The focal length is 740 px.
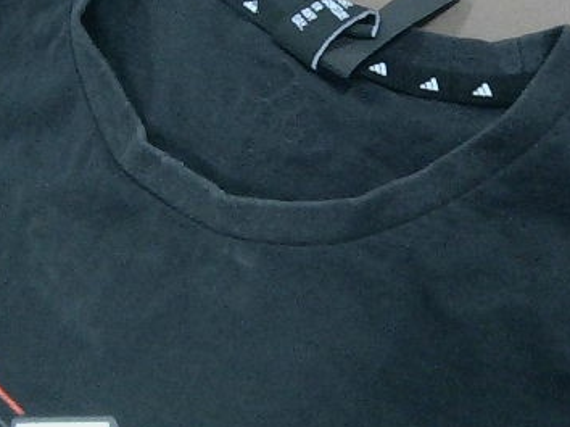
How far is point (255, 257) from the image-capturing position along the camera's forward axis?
265mm

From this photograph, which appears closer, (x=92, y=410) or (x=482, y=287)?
(x=482, y=287)

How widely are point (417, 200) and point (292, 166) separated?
48 mm

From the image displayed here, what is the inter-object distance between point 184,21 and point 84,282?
10.6cm

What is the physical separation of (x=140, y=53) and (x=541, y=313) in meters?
0.18

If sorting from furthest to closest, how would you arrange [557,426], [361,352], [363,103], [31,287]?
[31,287]
[363,103]
[361,352]
[557,426]

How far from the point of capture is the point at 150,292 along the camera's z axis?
0.27 meters

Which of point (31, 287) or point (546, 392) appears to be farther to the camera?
point (31, 287)

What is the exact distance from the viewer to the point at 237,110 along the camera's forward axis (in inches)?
11.00

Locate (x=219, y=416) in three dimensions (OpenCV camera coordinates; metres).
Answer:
(-0.022, 0.069, 0.259)

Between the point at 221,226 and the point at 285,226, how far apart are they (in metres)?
0.02

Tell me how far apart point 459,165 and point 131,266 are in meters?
0.12

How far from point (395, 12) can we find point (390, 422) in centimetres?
14.4

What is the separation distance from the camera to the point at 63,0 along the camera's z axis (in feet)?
0.99

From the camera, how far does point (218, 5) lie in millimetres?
291

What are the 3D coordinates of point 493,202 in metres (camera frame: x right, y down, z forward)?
(0.070, -0.004, 0.247)

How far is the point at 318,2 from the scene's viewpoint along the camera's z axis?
0.27m

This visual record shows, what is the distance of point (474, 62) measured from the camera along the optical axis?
0.847 ft

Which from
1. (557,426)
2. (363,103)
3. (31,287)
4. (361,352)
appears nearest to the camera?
(557,426)

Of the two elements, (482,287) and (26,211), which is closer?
(482,287)

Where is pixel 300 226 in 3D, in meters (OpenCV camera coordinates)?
(0.005, 0.004, 0.261)

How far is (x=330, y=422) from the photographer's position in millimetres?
245

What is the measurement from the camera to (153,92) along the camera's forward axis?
0.29 meters
